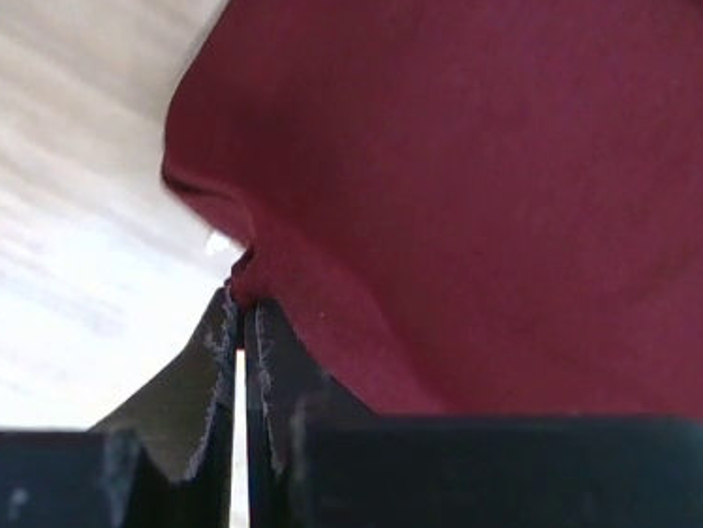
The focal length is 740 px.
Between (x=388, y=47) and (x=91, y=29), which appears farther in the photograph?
(x=388, y=47)

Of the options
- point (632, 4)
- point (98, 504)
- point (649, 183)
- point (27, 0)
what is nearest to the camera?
point (98, 504)

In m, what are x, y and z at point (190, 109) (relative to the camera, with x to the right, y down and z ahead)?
(-0.048, -0.046, 0.215)

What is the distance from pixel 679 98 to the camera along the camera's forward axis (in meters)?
0.26

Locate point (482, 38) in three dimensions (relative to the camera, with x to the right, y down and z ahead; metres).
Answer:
(0.040, -0.070, 0.231)

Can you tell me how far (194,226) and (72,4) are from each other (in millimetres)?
75

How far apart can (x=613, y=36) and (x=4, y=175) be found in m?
0.20

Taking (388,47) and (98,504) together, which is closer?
(98,504)

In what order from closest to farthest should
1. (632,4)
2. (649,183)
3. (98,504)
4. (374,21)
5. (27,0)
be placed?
1. (98,504)
2. (27,0)
3. (374,21)
4. (632,4)
5. (649,183)

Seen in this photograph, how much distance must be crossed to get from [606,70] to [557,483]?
23.6 cm

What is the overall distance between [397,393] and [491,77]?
0.11 metres

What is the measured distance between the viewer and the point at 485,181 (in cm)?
25.0

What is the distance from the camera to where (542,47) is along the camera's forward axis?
238 millimetres

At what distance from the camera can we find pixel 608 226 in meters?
0.27

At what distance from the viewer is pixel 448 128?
0.24 m

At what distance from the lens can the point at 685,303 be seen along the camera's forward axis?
293 millimetres

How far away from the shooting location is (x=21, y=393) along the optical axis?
0.23 metres

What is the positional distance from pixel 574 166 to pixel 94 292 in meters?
0.16

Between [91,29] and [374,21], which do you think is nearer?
[91,29]

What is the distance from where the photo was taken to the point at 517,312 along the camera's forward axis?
10.77 inches

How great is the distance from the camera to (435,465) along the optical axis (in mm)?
34

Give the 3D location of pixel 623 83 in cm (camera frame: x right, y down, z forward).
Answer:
(8.9, -6.0, 25.1)

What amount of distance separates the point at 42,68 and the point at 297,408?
0.15m
